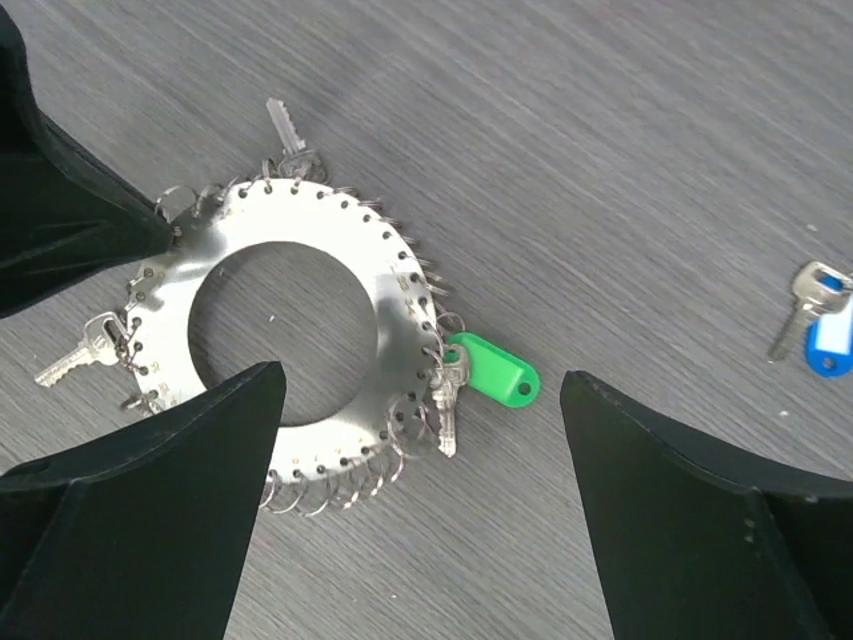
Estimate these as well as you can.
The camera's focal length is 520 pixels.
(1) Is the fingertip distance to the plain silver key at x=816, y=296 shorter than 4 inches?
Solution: no
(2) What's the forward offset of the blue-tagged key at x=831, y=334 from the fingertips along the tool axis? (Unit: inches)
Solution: 2.8 inches
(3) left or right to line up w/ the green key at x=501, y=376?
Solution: right
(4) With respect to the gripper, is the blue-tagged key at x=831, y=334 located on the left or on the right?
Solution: right
